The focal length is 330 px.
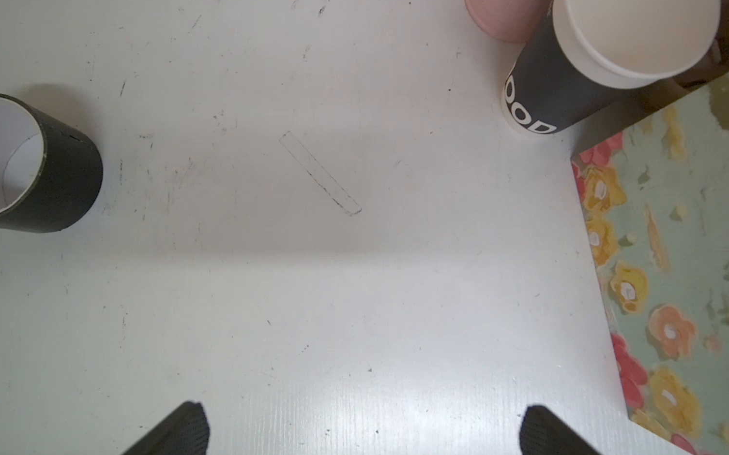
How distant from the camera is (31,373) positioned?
25.0 cm

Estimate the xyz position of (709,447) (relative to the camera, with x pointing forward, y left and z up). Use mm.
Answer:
(195, -215, -129)

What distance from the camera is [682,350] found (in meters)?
0.206

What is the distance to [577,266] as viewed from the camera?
0.274m

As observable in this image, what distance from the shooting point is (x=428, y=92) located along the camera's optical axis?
29.0 centimetres

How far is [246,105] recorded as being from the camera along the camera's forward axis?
284 mm

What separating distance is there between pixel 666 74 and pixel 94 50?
0.418m

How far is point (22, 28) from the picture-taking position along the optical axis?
0.288m

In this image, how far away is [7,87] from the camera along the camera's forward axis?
0.920 ft

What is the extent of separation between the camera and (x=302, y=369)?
256 mm

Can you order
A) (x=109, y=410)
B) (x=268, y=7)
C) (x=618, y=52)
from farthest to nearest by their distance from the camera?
(x=268, y=7)
(x=109, y=410)
(x=618, y=52)

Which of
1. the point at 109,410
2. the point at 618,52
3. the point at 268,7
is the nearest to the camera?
the point at 618,52

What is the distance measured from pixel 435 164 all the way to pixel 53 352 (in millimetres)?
341

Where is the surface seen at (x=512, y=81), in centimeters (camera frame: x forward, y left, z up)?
(26.1, -11.8, 10.8)

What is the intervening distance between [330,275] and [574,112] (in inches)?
8.38

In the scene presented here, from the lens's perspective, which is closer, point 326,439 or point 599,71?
point 599,71

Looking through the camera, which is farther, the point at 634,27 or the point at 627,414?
the point at 627,414

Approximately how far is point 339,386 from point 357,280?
0.080 meters

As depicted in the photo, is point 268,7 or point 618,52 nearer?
point 618,52

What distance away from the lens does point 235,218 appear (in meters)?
0.271

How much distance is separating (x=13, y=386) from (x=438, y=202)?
36.5cm

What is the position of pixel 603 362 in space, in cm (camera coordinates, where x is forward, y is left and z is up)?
(26.4, -19.9, -10.6)

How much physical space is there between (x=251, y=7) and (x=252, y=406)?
319 millimetres
